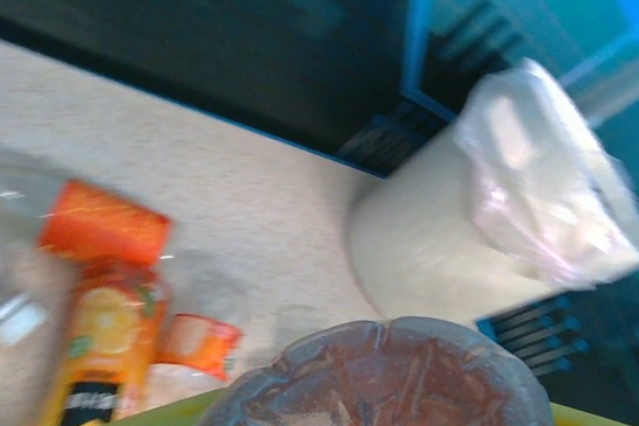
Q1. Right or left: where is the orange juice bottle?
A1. Left.

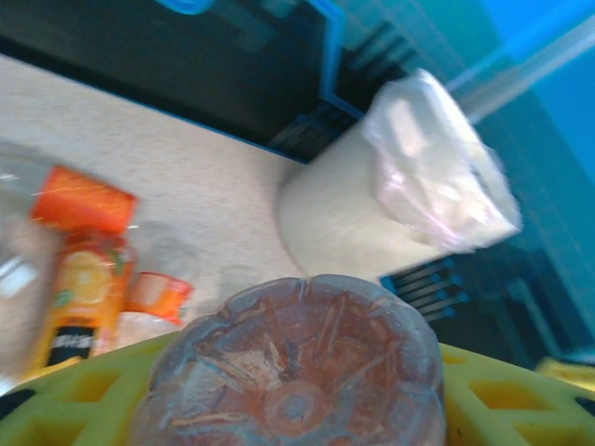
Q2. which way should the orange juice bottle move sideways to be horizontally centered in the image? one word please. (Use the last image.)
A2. Right.

